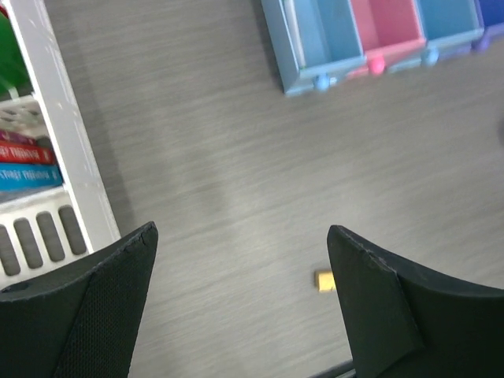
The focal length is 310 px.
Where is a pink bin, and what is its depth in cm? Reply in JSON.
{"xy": [389, 27], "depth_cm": 37.5}
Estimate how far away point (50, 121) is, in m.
0.262
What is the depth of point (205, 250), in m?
0.377
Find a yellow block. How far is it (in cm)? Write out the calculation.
Location: (324, 279)
Edges: (323, 271), (327, 292)
Apparent size = sqrt((327 - 323)**2 + (292 - 271)**2) = 21 px
Physical size ~ 2.6 cm
Distance = focal length * physical size / apparent size = 310 * 2.6 / 21 = 38.4 cm
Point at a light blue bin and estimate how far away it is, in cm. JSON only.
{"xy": [317, 47], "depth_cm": 39.1}
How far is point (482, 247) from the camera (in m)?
0.446
